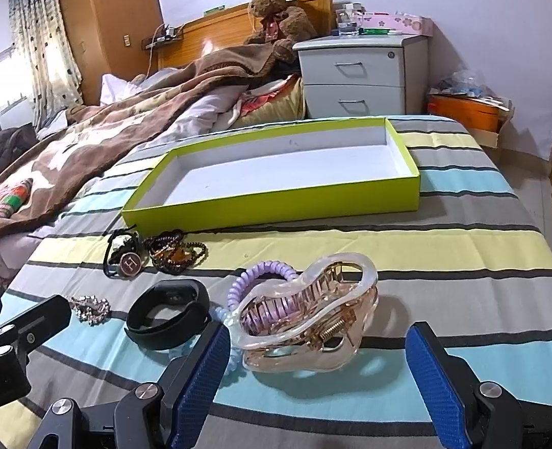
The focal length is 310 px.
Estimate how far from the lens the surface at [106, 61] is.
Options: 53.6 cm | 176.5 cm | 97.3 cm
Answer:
176.5 cm
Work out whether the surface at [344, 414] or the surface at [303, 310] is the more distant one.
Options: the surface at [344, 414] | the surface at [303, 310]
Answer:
the surface at [303, 310]
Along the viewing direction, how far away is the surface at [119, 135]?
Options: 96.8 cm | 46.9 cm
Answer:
96.8 cm
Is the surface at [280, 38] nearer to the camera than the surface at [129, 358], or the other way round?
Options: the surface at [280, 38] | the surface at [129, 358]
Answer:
the surface at [129, 358]
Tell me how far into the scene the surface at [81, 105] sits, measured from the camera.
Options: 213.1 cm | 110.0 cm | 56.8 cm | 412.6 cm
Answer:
213.1 cm
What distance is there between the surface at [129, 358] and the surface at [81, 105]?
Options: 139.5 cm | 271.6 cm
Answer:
271.6 cm
